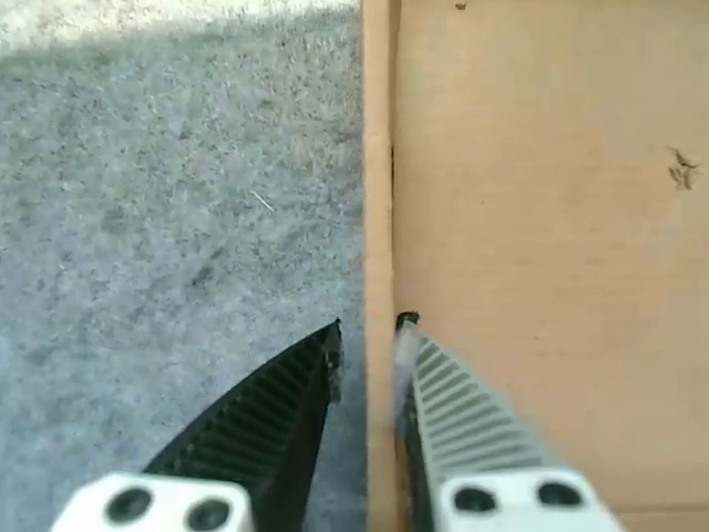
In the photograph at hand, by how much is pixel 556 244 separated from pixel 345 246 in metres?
0.06

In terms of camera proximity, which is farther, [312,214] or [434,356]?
[312,214]

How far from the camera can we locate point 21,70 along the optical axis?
14.1cm

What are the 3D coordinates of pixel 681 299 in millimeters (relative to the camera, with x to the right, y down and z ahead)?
(86, 9, 132)

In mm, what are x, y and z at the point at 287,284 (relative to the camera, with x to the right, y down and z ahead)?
(-18, 5, 139)

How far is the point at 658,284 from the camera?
13.2 cm

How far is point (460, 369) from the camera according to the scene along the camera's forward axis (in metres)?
0.11

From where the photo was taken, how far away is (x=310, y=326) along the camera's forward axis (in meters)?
0.14

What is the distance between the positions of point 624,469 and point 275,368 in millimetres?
97

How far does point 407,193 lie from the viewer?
5.26 inches

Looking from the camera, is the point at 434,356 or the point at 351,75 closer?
the point at 434,356

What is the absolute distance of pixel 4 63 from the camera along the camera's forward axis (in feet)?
0.46

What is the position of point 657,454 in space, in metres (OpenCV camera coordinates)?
(0.081, 0.051, 0.133)

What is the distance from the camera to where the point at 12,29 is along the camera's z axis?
141mm

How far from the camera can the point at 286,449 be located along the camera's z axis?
0.09 metres

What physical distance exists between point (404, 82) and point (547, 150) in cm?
4.2

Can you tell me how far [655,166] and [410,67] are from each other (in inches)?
2.72

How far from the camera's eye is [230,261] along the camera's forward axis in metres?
0.14

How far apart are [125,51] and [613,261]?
0.472ft

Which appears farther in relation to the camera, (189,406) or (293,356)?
(189,406)
